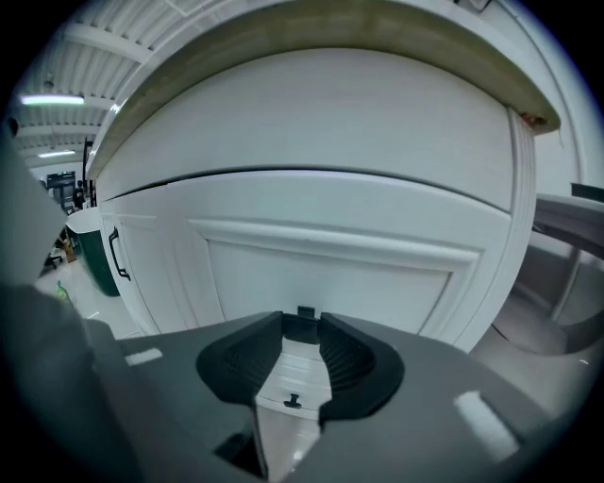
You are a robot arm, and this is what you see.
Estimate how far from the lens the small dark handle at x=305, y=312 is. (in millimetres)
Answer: Around 118 mm.
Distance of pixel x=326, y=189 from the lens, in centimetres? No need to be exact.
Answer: Close to 7 cm.
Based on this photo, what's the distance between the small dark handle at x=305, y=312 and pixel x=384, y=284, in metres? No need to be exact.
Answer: Straight line: 0.07 m.
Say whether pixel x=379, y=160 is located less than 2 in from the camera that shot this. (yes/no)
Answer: no
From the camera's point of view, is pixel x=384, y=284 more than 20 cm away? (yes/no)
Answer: no
